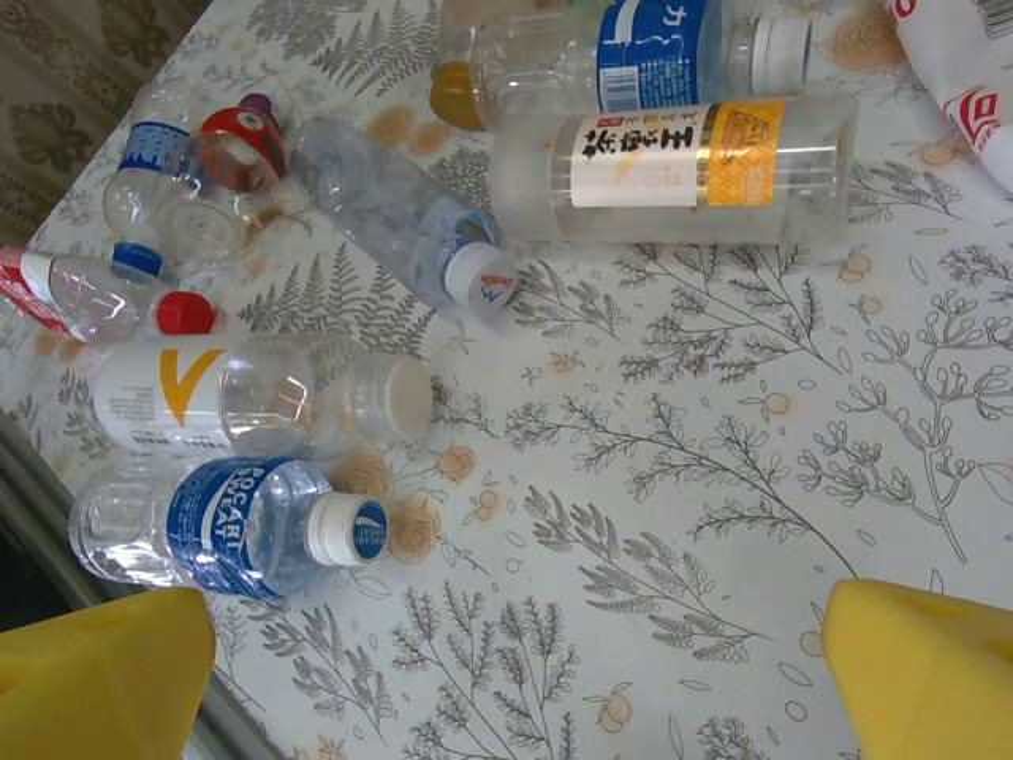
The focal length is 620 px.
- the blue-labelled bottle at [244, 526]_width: 5.8 centimeters
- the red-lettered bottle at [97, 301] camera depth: 41.1 centimeters
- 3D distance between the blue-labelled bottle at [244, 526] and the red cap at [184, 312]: 19.5 centimeters
